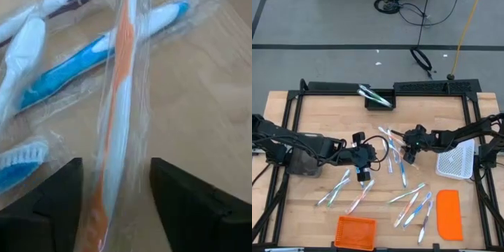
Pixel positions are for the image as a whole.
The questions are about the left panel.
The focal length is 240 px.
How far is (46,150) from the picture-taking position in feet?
0.337

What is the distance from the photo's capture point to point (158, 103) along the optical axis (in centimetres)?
12.3

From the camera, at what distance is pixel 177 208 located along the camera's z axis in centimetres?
8.1

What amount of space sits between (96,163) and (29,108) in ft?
0.140

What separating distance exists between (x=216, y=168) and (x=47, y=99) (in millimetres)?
87

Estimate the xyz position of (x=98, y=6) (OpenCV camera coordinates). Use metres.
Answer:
(-0.016, -0.071, 0.139)

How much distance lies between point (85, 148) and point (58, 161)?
14 mm

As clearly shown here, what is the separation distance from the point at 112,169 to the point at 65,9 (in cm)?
9.5

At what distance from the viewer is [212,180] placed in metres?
0.114

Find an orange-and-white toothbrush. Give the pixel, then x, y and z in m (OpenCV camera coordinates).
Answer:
[118,104], at (-0.004, -0.010, 0.106)

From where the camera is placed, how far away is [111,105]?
114mm

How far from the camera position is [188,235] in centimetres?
7.4

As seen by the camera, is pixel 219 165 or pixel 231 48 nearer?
pixel 219 165

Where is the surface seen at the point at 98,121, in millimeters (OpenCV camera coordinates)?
(-13, -2, 115)

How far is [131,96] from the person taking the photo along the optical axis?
0.400ft

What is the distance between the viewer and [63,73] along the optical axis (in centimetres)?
11.3

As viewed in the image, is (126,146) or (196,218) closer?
(196,218)

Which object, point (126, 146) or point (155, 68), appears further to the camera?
point (155, 68)
